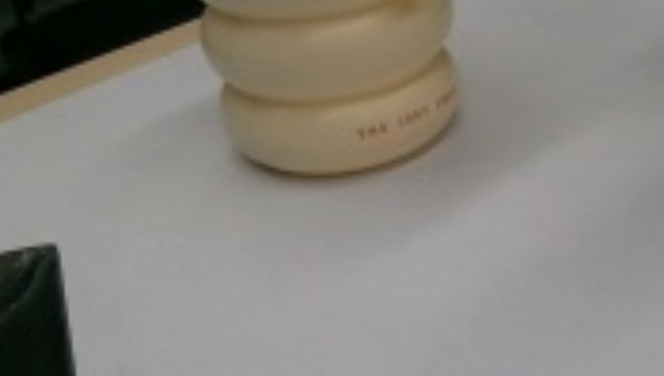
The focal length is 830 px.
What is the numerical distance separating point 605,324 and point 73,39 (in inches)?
44.59

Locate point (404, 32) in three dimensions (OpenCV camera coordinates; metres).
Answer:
(0.028, -0.057, 0.313)

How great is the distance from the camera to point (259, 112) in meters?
0.334

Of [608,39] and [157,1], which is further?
[157,1]

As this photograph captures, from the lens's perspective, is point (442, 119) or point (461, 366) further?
point (442, 119)

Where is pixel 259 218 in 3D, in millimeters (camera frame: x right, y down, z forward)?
(-27, 12, 323)

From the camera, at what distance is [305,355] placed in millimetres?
249

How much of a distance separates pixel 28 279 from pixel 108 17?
1284 millimetres

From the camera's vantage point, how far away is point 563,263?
267 millimetres

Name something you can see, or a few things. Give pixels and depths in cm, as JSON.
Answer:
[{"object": "cream ribbed cup", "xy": [324, 17], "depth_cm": 30.7}]

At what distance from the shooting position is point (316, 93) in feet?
1.044

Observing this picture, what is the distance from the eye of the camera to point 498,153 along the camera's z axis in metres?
0.337

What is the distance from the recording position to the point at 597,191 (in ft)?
0.989

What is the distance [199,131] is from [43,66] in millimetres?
922

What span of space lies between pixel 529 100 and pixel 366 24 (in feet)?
0.346

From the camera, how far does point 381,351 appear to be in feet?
0.802

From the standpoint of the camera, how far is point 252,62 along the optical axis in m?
0.321
